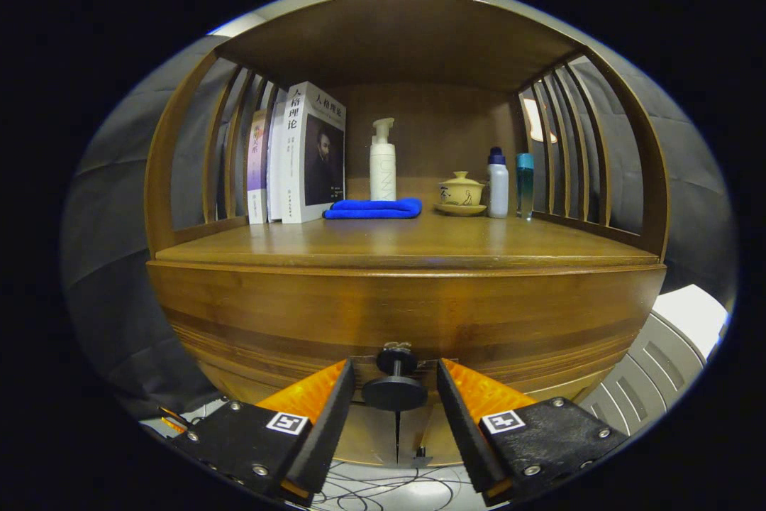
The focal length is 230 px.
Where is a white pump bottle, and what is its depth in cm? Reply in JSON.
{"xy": [382, 163], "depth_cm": 34.5}
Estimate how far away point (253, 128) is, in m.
0.270
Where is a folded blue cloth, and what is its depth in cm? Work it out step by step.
Location: (374, 208)
Edges: (325, 210), (421, 208)
Apparent size = √((421 − 325)² + (210 − 208)²) = 96 px
Physical size ≈ 14.3 cm
Depth = focal length × physical size ÷ apparent size = 230 × 14.3 ÷ 96 = 34.3 cm
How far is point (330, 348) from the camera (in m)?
0.138
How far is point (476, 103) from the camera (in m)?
0.370
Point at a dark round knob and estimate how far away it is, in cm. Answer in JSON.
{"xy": [394, 383], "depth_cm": 10.0}
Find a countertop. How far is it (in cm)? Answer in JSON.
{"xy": [401, 244], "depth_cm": 15.9}
